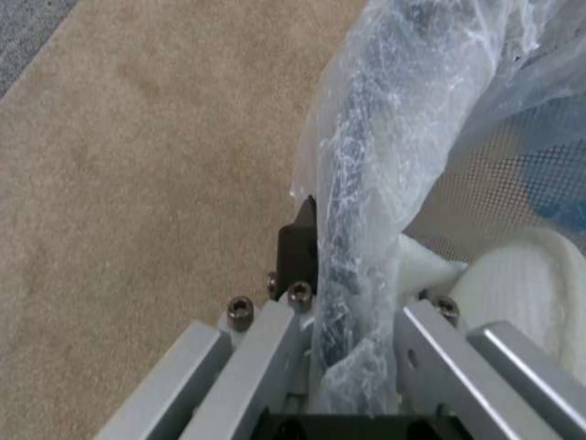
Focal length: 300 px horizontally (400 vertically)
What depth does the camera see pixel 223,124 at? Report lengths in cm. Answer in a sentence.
The camera is 40.9 cm from pixel 223,124.

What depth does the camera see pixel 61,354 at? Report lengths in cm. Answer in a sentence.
The camera is 30.7 cm from pixel 61,354.

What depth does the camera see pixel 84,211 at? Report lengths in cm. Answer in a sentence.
The camera is 35.1 cm from pixel 84,211.

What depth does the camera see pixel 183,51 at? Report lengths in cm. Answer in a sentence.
The camera is 43.7 cm from pixel 183,51.

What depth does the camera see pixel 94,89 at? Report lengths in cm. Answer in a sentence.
The camera is 39.9 cm from pixel 94,89.

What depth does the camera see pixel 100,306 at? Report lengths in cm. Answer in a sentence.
The camera is 32.6 cm from pixel 100,306.

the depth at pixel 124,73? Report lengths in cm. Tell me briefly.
41.3 cm, roughly.

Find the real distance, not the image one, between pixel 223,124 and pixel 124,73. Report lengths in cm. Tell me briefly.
Estimated: 15.0 cm.

